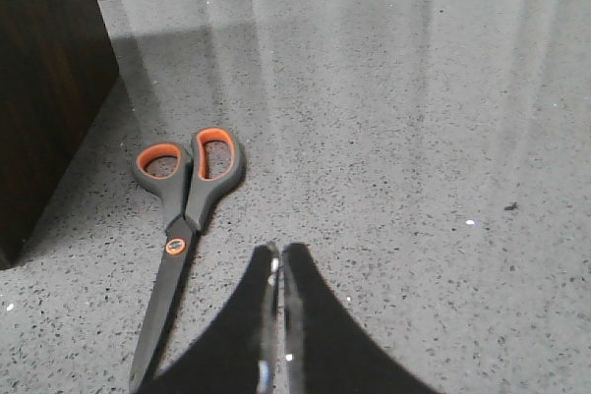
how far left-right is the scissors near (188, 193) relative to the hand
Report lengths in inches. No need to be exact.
Estimate: 2 in left.
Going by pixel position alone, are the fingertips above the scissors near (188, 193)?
No.
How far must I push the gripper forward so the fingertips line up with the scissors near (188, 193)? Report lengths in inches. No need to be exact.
The scissors near (188, 193) is 7 in ahead.
